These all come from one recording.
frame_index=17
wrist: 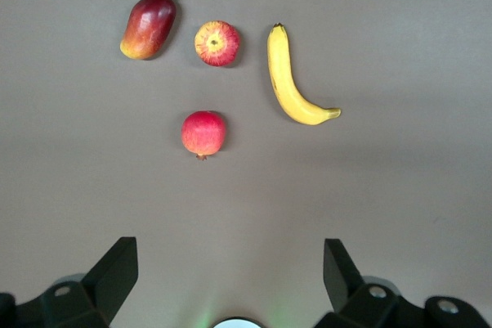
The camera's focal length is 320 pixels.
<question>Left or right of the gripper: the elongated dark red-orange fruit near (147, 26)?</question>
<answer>left</answer>
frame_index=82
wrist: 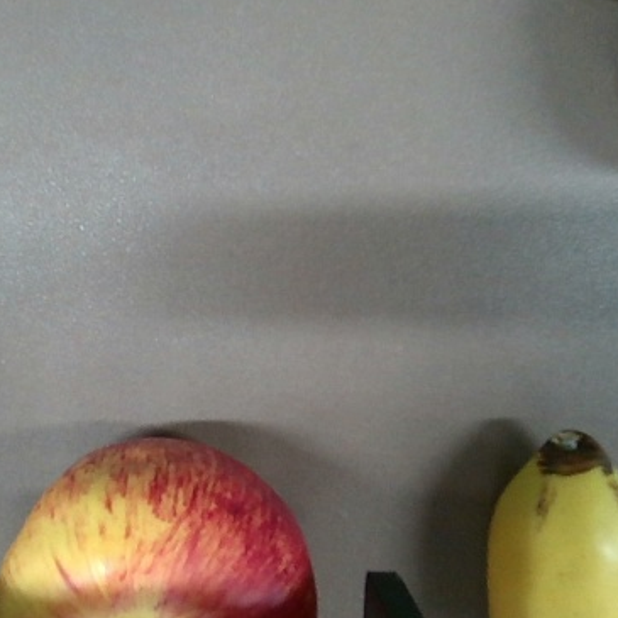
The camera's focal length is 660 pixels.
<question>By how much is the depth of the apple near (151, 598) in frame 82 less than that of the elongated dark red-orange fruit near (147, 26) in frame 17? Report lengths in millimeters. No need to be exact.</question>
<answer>382 millimeters</answer>
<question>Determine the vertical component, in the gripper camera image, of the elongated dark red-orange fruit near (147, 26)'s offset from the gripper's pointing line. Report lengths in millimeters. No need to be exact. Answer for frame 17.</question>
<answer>up by 206 millimeters</answer>
